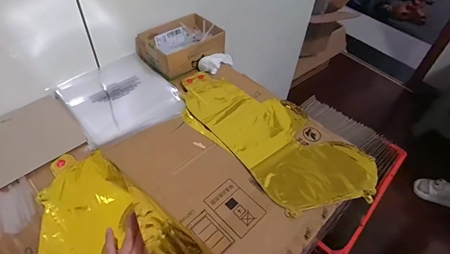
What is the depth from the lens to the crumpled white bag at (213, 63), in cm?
75.2
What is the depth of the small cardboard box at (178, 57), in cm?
73.9
